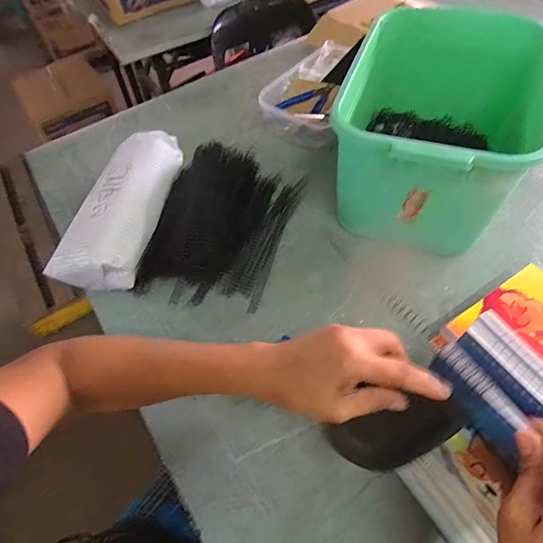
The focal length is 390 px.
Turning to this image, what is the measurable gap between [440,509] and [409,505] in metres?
0.029

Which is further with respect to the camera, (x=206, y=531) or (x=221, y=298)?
(x=221, y=298)

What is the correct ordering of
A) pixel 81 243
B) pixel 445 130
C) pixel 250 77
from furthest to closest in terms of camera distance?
pixel 250 77
pixel 445 130
pixel 81 243

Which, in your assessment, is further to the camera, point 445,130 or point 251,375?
point 445,130

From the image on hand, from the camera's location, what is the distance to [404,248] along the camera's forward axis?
0.560 meters

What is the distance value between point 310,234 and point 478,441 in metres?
0.358

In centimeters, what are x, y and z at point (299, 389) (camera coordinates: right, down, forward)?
(2.0, 8.4, 27.6)

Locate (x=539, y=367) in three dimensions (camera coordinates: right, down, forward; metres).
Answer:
(0.190, 0.068, 0.275)

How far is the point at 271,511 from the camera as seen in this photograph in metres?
0.399

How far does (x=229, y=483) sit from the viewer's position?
1.357 ft

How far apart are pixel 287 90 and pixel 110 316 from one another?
521 mm

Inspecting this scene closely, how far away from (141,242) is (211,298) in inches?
4.85

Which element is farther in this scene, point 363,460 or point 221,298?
point 221,298

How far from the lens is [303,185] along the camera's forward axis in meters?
0.653

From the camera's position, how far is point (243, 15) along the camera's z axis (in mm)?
1288

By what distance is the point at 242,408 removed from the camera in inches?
17.92

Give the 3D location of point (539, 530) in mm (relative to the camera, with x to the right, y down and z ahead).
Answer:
(144, 139, 209)

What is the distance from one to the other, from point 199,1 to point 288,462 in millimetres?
1654

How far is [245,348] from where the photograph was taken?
1.021ft

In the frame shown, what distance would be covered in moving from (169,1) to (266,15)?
39.0 cm

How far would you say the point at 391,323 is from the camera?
0.503m

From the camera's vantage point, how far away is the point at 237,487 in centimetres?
41.2

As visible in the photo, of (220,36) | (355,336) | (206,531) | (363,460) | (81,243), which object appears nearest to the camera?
(355,336)
